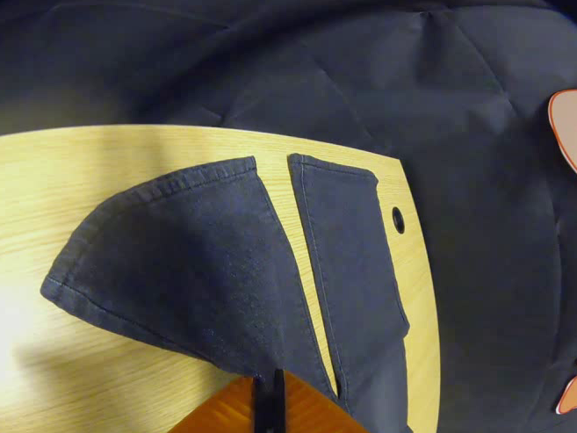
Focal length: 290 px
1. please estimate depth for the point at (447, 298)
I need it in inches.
24.3in.
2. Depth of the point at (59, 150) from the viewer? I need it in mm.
136mm.
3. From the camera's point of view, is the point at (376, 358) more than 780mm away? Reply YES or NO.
NO.
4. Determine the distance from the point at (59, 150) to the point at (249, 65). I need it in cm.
62.6cm.
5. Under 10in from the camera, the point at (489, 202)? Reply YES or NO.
NO.
